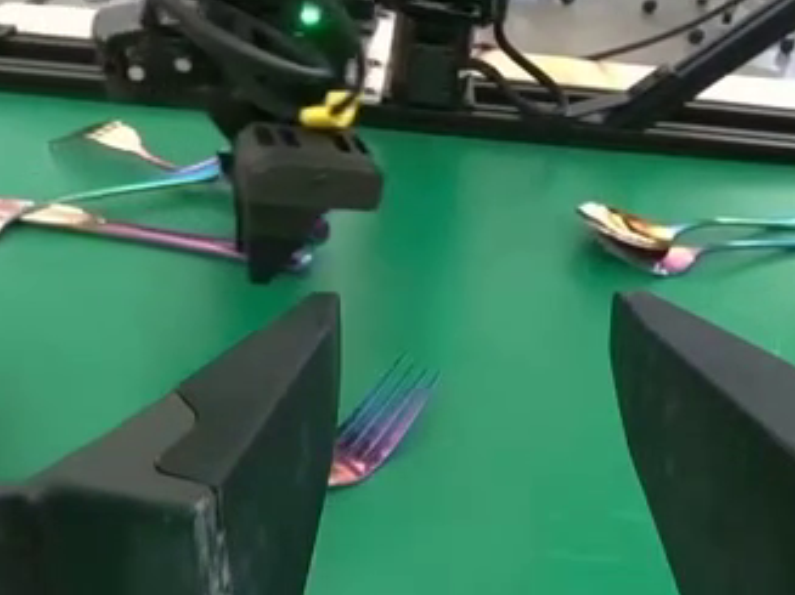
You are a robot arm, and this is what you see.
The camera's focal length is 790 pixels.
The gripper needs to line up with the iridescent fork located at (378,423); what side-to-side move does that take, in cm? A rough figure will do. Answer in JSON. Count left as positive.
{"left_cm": 3}
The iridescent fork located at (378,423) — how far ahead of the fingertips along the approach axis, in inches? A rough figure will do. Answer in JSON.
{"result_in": 7}
